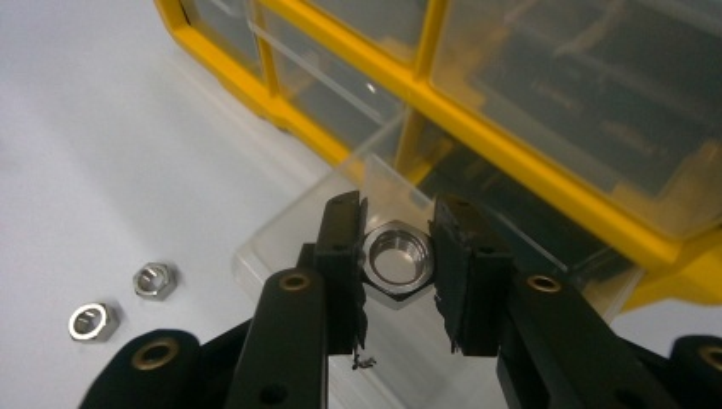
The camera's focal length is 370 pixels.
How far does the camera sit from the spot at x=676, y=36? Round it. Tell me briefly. About 10 cm from the camera.
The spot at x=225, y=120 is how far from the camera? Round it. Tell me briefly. It's roughly 30 cm from the lens.
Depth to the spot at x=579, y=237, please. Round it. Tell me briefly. Close to 21 cm.
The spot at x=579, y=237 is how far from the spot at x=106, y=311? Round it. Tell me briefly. Around 28 cm, point to point.
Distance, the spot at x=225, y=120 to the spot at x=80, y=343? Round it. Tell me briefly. Best guess: 18 cm.
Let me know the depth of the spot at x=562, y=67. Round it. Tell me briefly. The camera is 12 cm from the spot at x=562, y=67.
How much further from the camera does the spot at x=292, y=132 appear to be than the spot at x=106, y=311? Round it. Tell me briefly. 7 cm more distance.
